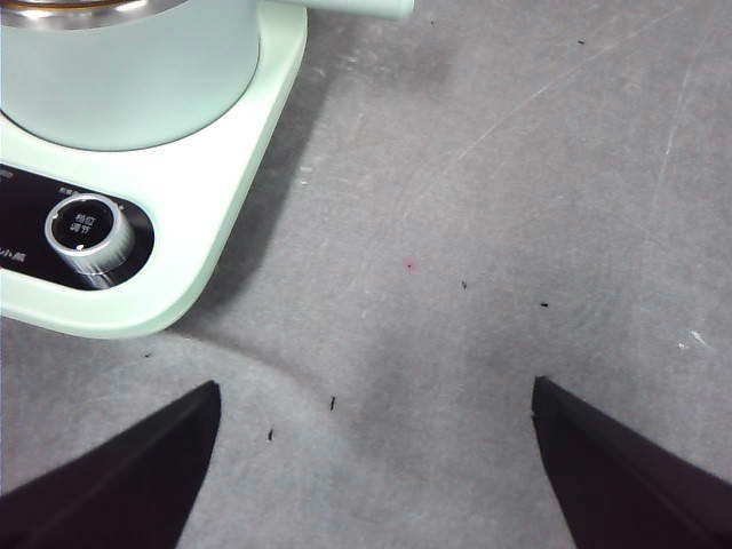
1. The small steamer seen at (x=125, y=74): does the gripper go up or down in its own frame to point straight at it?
up
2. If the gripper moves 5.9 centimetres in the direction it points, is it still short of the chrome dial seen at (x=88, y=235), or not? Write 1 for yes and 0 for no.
1
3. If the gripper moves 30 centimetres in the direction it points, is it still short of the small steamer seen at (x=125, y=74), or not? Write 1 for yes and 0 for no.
0
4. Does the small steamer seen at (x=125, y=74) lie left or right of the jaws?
left
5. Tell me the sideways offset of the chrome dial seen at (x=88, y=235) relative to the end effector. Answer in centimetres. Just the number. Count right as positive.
-12.9
